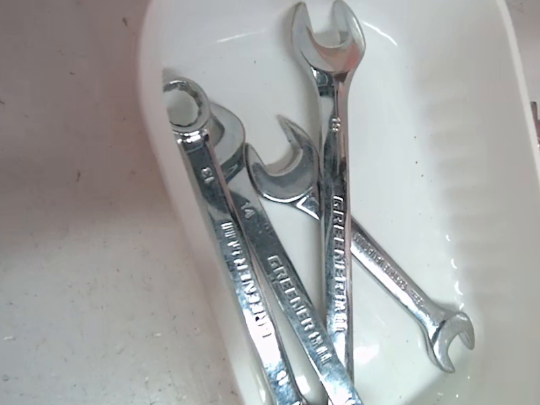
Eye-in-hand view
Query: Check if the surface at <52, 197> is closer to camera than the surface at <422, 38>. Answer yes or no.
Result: yes
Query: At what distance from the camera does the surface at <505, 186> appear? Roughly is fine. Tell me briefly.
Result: It's 21 centimetres away.
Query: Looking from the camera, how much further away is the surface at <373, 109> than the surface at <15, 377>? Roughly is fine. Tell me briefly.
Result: Just about 6 centimetres.
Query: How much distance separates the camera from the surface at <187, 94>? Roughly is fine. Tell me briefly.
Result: Looks like 20 centimetres.
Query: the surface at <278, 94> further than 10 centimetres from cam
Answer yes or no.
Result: yes
